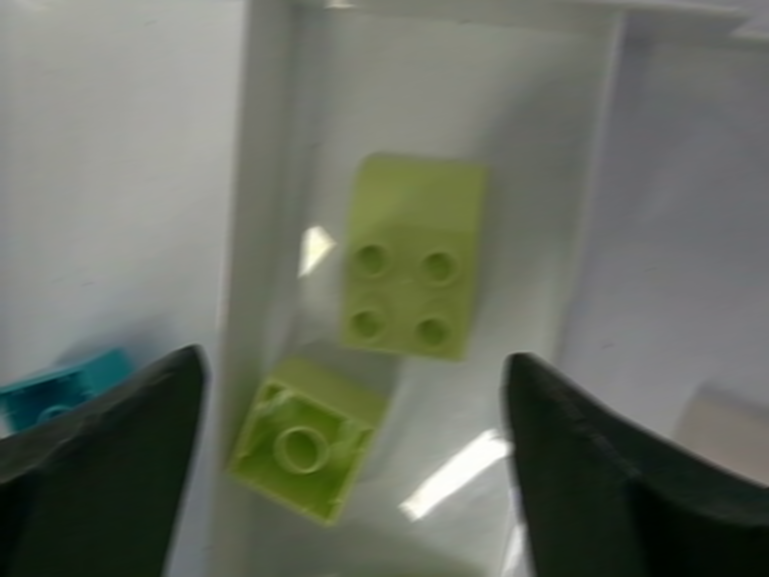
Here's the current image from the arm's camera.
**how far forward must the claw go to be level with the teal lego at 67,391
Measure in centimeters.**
2.1 centimetres

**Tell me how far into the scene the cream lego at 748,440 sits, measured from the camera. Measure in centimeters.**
17.0 centimetres

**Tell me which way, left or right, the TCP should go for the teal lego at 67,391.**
Left

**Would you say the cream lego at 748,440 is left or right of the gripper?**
Right

